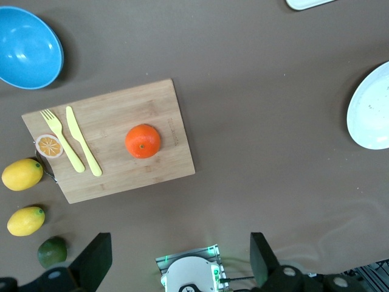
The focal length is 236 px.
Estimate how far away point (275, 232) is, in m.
0.718
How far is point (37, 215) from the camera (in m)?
0.569
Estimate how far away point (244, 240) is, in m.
0.716
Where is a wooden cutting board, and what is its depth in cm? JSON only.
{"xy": [152, 103], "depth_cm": 51.7}
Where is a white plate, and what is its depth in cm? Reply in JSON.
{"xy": [371, 108], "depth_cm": 58.7}
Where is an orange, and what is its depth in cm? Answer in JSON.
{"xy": [143, 140], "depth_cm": 49.2}
